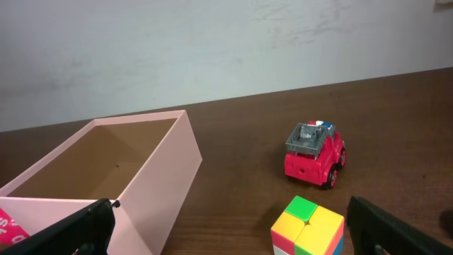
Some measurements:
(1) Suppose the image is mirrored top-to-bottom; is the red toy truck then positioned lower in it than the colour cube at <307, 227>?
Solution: Yes.
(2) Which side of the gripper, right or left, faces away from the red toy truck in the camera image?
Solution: Left.
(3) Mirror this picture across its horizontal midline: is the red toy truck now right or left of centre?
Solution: Right.
